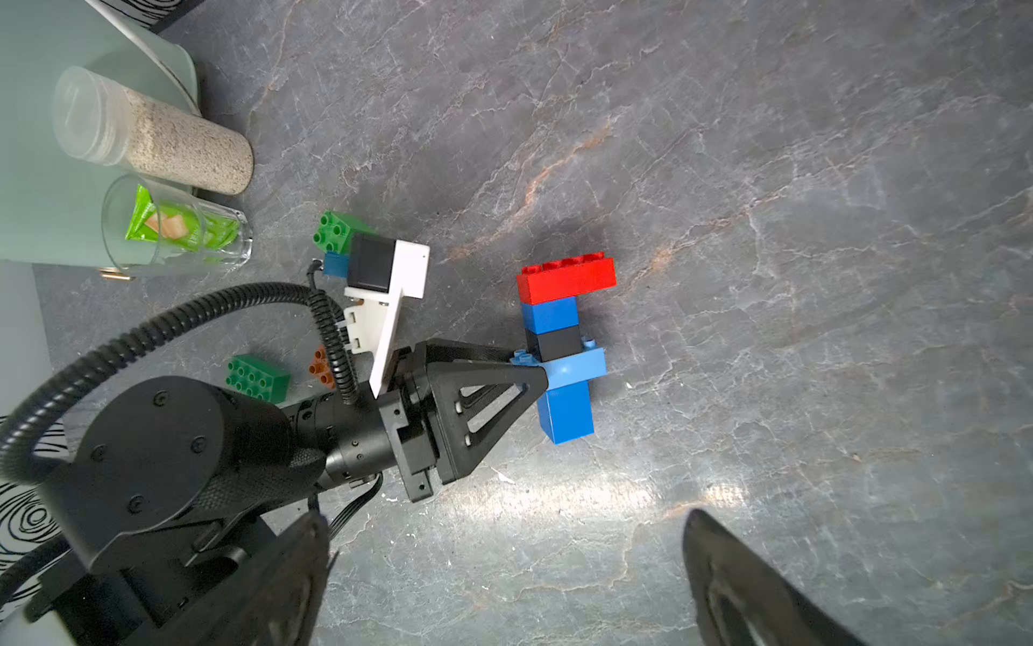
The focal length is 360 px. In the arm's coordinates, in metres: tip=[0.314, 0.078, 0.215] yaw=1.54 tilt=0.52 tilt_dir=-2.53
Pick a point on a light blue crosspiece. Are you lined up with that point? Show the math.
Light blue crosspiece: pixel (577, 370)
Where the gripper would land: (587, 385)
Error right in the image ≈ -0.006 m
Error up in the image ≈ 0.012 m
Image right, in the arm's axes = (cos(yaw), sin(yaw)) = (cos(1.54), sin(1.54)) = (0.031, 1.000)
Image up, in the arm's axes = (-sin(yaw), cos(yaw)) = (-1.000, 0.031)
Move = error right × image right + error up × image up = -0.006 × (0.031, 1.000) + 0.012 × (-1.000, 0.031) = (-0.012, -0.006) m
Goal = tip + move = (0.314, 0.078) + (-0.012, -0.006) = (0.302, 0.072) m
Distance to move = √((-0.012)² + (-0.006)²) = 0.013 m
Lined up (within 0.02 m)? 0.013 < 0.02, so yes
